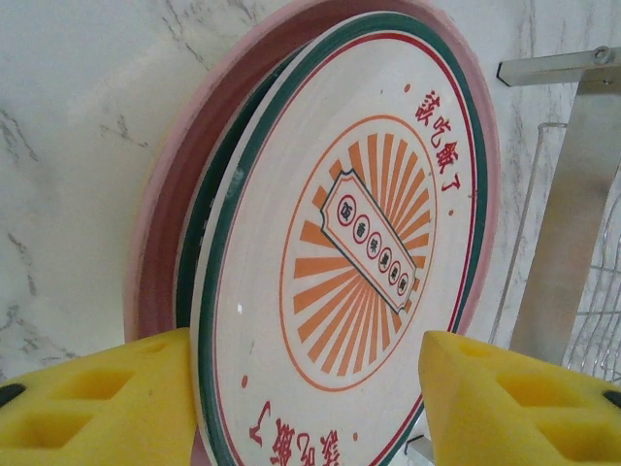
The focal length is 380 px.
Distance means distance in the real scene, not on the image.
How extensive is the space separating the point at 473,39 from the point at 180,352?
0.760 feet

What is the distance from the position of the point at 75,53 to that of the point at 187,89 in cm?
3.4

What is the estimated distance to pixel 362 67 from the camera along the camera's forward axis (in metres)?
0.12

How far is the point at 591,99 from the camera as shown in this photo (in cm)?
21.8

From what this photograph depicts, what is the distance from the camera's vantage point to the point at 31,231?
0.11 meters

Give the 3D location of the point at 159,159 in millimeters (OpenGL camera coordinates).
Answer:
(-49, 24, -124)

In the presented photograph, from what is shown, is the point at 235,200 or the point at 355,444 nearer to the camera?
the point at 235,200

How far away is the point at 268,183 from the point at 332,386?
9.1 cm

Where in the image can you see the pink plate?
[151,252]

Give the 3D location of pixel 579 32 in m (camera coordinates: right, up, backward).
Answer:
(0.217, 0.159, -0.301)

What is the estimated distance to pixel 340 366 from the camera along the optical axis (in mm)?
151

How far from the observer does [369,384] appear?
0.17m

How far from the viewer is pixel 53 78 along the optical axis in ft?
0.35

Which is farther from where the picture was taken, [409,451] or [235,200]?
[409,451]

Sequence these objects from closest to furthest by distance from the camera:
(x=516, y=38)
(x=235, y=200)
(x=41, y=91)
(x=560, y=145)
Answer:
(x=235, y=200), (x=41, y=91), (x=516, y=38), (x=560, y=145)

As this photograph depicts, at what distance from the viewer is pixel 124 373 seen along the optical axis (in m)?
0.07

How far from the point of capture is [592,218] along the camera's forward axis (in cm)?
20.9

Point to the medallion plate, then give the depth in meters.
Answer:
[359,242], 0.144 meters

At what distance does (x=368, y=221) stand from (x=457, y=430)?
0.09m
